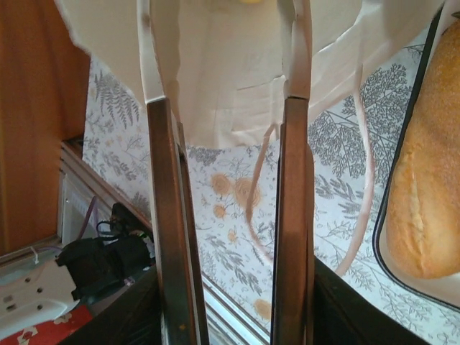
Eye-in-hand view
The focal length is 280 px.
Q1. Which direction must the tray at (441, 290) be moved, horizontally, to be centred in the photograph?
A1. Left

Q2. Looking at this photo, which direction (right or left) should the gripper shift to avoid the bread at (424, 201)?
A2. Left

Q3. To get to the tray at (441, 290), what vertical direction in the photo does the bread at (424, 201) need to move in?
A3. Down

